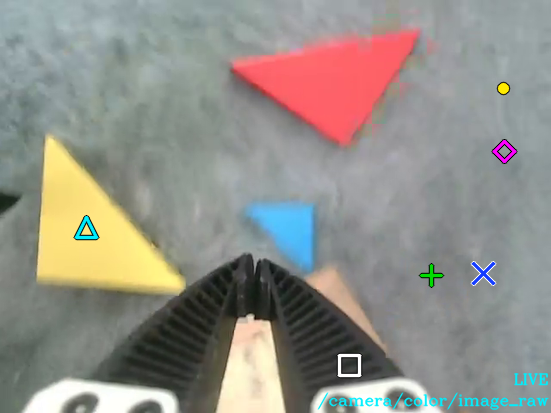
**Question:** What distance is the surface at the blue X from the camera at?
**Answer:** The depth of the surface at the blue X is 23.3 centimetres.

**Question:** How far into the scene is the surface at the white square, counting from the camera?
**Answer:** The surface at the white square sits 8.4 centimetres from the camera.

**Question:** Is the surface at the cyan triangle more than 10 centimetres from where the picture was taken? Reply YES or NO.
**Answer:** YES

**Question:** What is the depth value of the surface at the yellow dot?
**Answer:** In camera coordinates, the surface at the yellow dot has a depth of 22.1 centimetres.

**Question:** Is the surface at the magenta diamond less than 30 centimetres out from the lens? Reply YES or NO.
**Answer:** YES

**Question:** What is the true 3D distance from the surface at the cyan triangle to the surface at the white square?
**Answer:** The distance from the surface at the cyan triangle to the surface at the white square is 15.7 centimetres.

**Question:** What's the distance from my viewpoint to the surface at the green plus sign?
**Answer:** The depth of the surface at the green plus sign is 22.9 centimetres.

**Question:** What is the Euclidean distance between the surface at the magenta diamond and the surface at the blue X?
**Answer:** Between the surface at the magenta diamond and the surface at the blue X, the distance is 7.2 centimetres.

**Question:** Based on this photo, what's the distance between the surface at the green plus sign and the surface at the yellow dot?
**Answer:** Taking depth into account, the surface at the green plus sign and the surface at the yellow dot are 11.4 centimetres apart.

